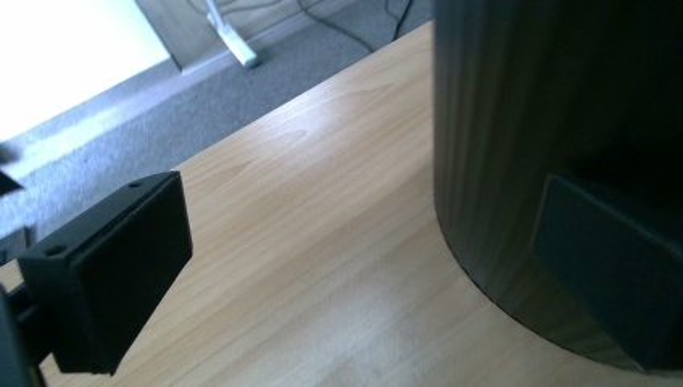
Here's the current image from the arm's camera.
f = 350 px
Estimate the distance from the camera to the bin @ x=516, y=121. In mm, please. ~97 mm.
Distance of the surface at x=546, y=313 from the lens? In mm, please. ~155 mm.
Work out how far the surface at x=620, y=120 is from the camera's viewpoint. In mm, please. ~81 mm.
